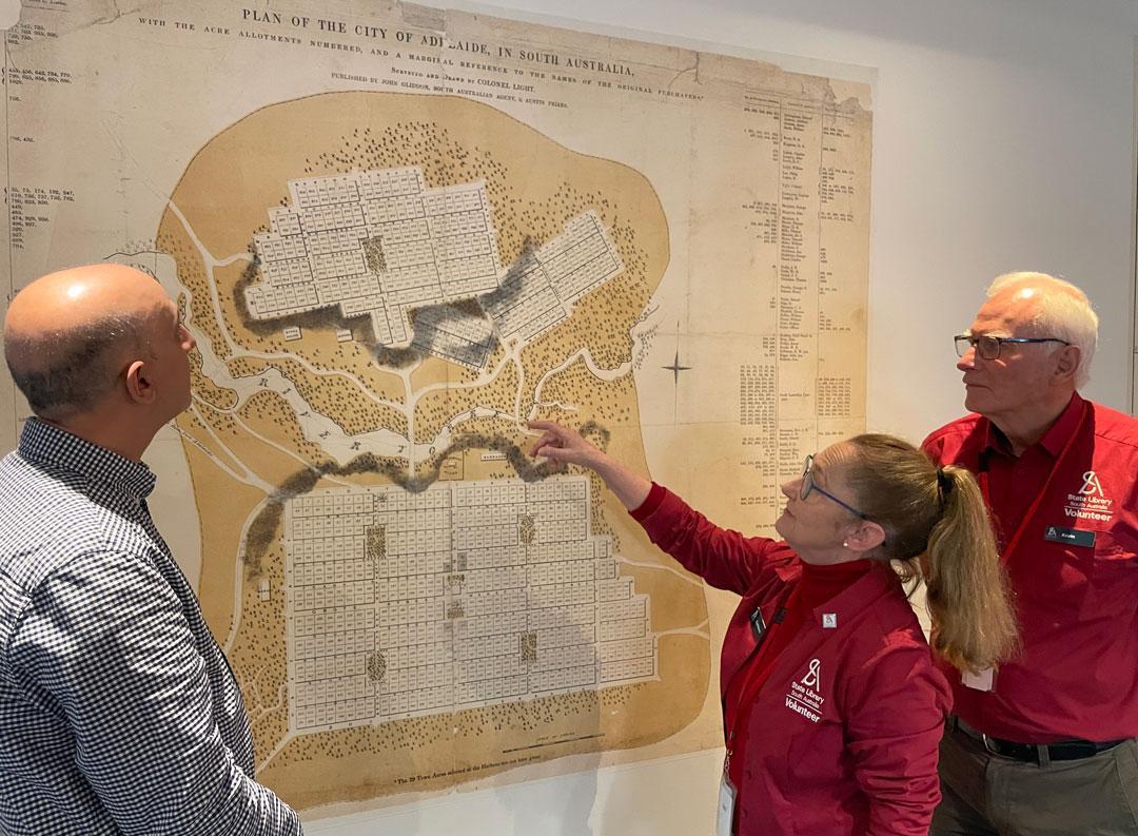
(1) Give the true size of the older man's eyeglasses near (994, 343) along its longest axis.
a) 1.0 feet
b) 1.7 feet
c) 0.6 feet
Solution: c
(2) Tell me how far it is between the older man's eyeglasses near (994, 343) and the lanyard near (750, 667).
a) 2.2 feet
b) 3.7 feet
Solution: a
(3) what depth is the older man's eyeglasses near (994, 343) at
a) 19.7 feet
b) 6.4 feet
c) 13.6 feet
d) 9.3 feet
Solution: b
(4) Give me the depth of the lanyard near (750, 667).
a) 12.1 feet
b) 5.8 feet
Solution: b
